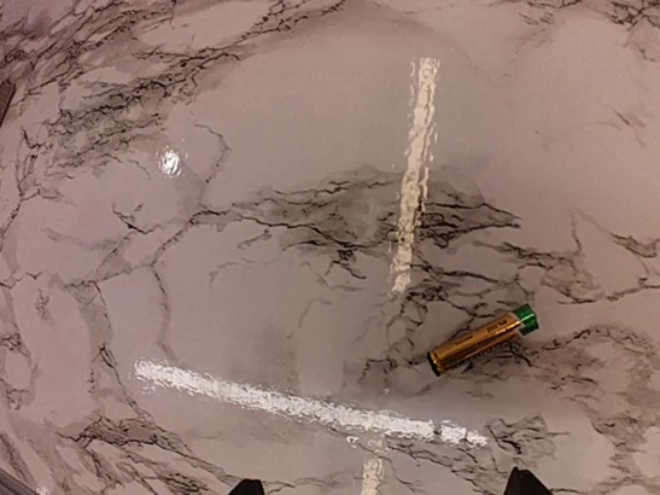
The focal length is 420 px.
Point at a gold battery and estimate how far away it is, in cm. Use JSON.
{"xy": [454, 353], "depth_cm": 14.7}
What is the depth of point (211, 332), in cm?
17.1
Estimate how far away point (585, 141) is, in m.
0.143
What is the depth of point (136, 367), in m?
0.179
